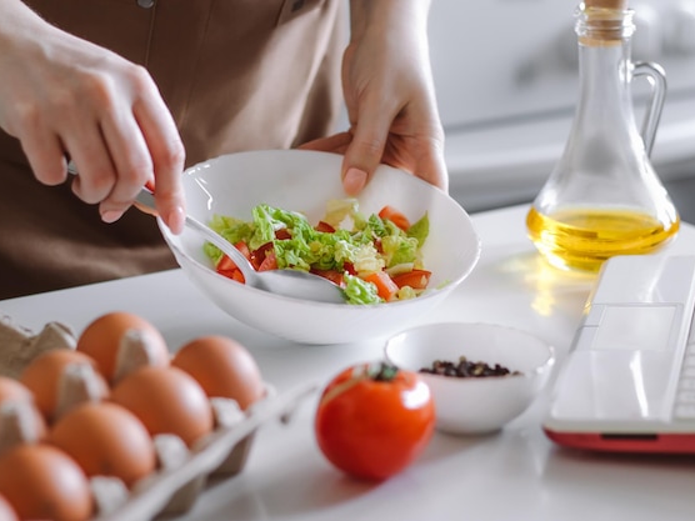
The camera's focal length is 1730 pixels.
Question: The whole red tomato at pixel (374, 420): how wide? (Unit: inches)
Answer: I'd estimate 2.4 inches.

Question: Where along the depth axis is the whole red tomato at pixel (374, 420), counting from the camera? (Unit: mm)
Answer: Its depth is about 854 millimetres.

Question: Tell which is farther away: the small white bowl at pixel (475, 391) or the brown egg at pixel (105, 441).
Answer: That would be the small white bowl.

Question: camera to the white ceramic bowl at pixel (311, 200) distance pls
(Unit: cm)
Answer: The depth is 119.3 centimetres.

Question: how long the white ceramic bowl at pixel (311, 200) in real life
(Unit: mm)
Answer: About 210 millimetres.

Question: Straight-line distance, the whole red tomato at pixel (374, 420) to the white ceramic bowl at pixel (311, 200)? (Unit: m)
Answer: That's roughly 0.362 metres.

